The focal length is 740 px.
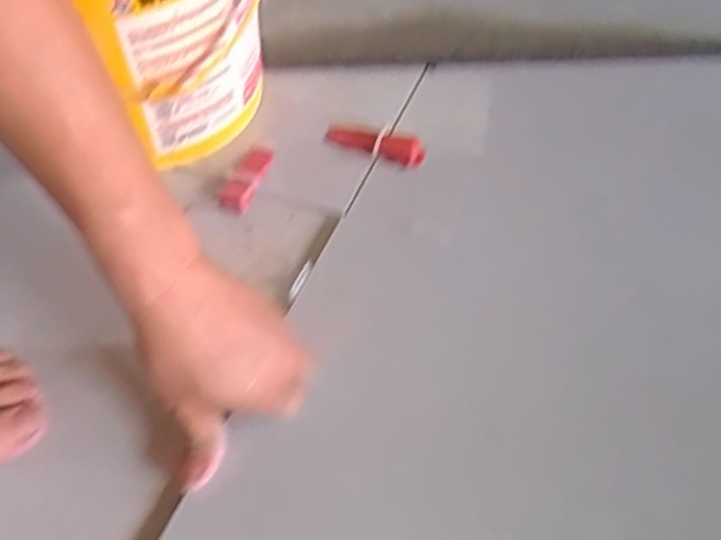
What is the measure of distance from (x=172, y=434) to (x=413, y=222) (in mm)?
277

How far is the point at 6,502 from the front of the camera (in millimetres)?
460

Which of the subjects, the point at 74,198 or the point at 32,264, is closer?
the point at 74,198

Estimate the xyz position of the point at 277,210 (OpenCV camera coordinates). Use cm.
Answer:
(-6.7, -4.8, 59.7)

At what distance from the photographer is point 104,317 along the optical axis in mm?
529

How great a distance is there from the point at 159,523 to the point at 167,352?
0.348ft

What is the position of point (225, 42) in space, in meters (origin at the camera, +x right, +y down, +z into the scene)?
(-0.101, -0.170, 0.557)

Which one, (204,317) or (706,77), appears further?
(706,77)

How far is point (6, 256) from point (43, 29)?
23.8 cm

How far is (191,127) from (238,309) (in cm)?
23.6

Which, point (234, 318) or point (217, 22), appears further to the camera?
point (217, 22)

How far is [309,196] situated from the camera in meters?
0.605

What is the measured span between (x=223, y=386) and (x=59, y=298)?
7.34 inches

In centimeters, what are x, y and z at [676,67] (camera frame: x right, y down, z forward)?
(30.7, -19.6, 72.2)

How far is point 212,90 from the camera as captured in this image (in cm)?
59.4

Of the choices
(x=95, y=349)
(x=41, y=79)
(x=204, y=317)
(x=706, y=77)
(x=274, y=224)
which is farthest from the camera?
(x=706, y=77)

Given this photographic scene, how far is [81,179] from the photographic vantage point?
37.8 centimetres

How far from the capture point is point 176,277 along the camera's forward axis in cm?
39.9

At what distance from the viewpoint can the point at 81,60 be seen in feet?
1.208

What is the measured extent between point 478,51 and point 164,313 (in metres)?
0.479

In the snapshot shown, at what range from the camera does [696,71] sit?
75.4 cm

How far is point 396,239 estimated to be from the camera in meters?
0.647

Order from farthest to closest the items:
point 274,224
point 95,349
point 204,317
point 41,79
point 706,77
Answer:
point 706,77 → point 274,224 → point 95,349 → point 204,317 → point 41,79
